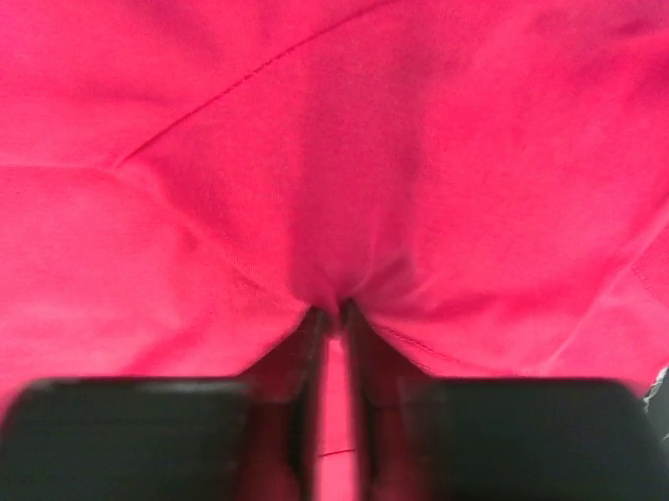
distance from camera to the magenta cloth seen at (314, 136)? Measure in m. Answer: 0.11 m
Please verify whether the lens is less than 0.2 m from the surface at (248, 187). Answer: Yes
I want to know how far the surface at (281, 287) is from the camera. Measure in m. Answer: 0.14 m
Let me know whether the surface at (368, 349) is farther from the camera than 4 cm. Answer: Yes
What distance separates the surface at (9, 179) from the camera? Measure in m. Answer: 0.11 m
